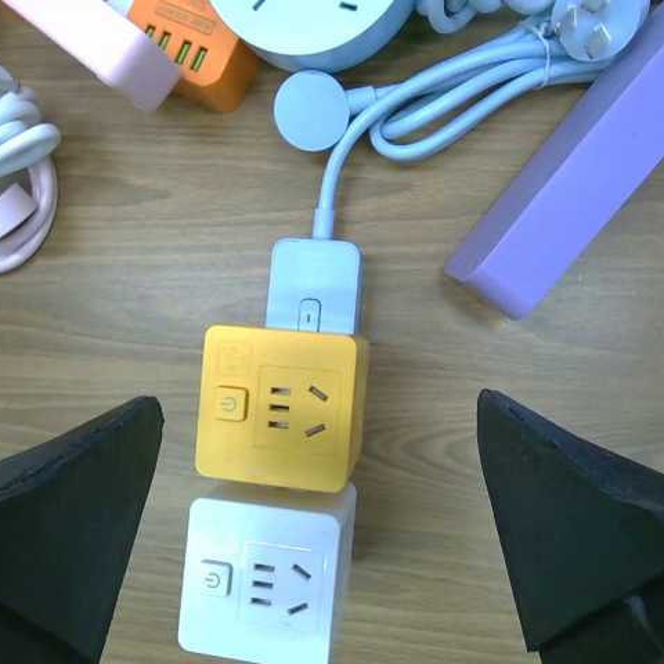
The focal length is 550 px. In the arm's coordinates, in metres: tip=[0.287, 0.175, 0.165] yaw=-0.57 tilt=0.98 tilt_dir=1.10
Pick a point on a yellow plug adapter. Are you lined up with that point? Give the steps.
Yellow plug adapter: at (282, 390)
Where the gripper would land if lowered straight down: (344, 401)
Error right in the image: about -0.023 m
Error up in the image: about 0.005 m
Image right, in the arm's axes = (cos(yaw), sin(yaw)) = (cos(-0.57), sin(-0.57)) = (0.842, -0.540)
Image up, in the arm's axes = (-sin(yaw), cos(yaw)) = (0.540, 0.842)
Move = error right * image right + error up * image up = -0.023 * (0.842, -0.540) + 0.005 * (0.540, 0.842) = (-0.017, 0.017) m
New position = tip + move = (0.287, 0.175) + (-0.017, 0.017) = (0.270, 0.192) m
Length of the move = sqrt((-0.017)^2 + 0.017^2) = 0.024 m
Lined up (within 0.02 m)? 0.024 >= 0.02, so no
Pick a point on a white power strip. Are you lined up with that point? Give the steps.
White power strip: at (267, 549)
Where the gripper would land if lowered straight down: (344, 401)
Error right in the image: about -0.030 m
Error up in the image: about -0.054 m
Image right, in the arm's axes = (cos(yaw), sin(yaw)) = (cos(-0.57), sin(-0.57)) = (0.842, -0.540)
Image up, in the arm's axes = (-sin(yaw), cos(yaw)) = (0.540, 0.842)
Move = error right * image right + error up * image up = -0.030 * (0.842, -0.540) + (-0.054) * (0.540, 0.842) = (-0.054, -0.029) m
New position = tip + move = (0.287, 0.175) + (-0.054, -0.029) = (0.233, 0.146) m
Length of the move = sqrt((-0.054)^2 + (-0.029)^2) = 0.061 m
Lined up (within 0.02 m)? 0.061 >= 0.02, so no
